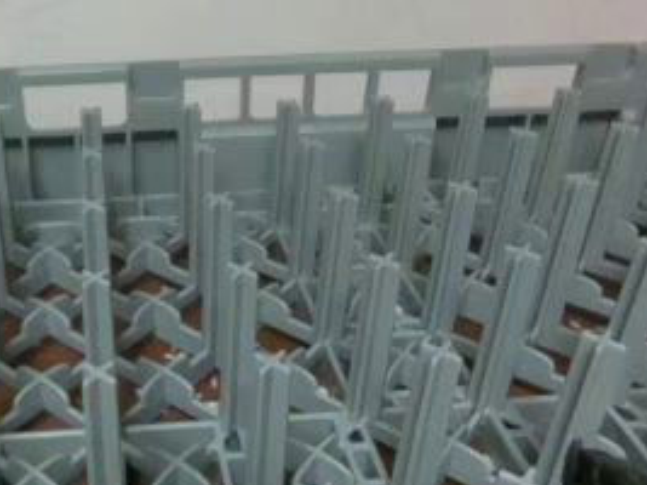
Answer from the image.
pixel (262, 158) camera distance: 0.465 m.
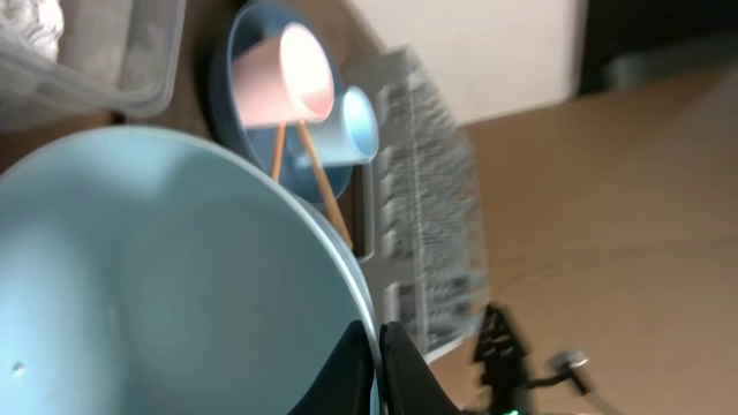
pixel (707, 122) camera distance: 0.895 m.
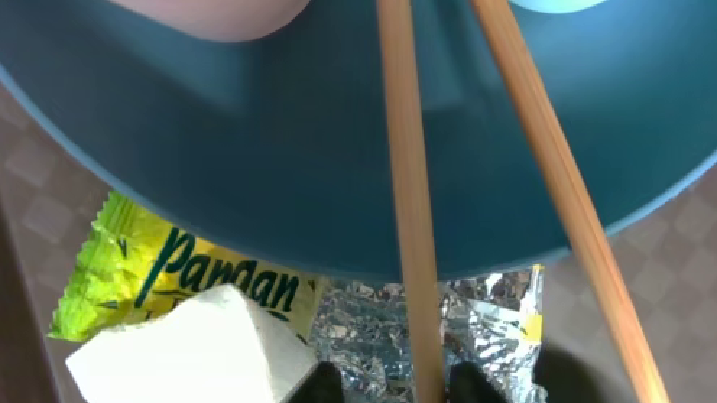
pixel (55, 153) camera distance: 0.149 m.
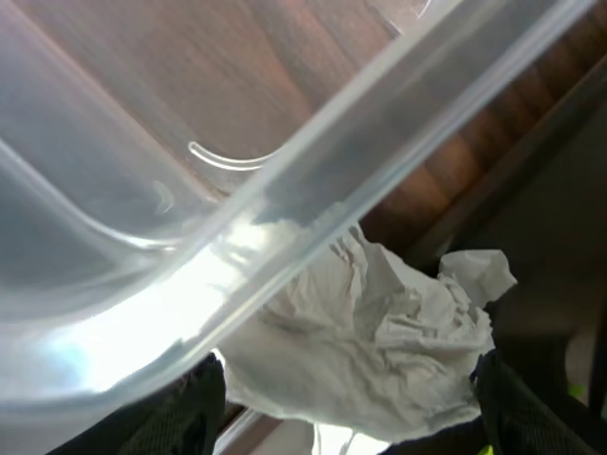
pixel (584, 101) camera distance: 0.123 m.
